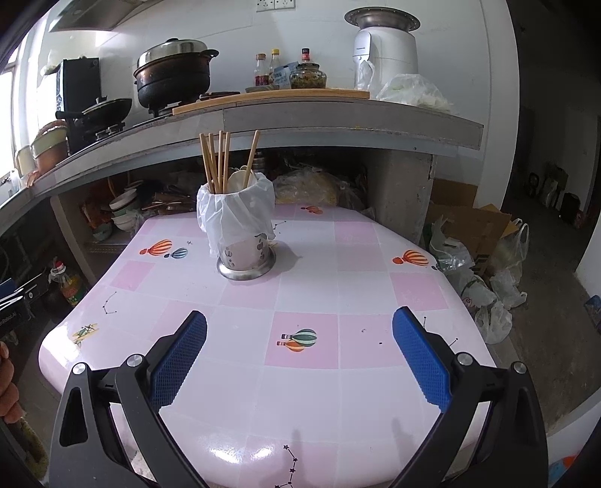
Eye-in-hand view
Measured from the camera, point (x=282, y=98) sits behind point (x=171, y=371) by 12.6 inches.
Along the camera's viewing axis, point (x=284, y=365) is 10.7 inches out.
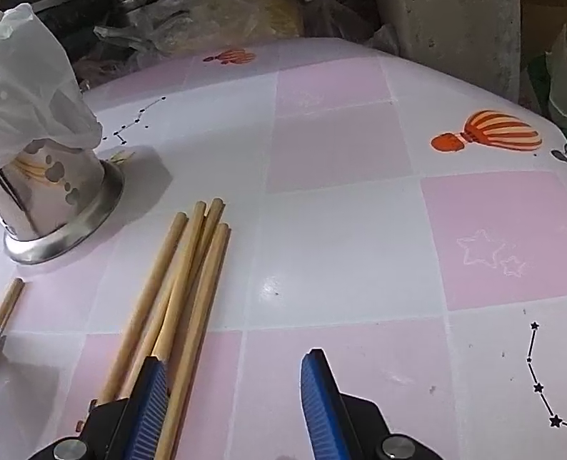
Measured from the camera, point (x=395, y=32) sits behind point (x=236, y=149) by 5.6 inches.
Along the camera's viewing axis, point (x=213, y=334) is 8.6 inches out.
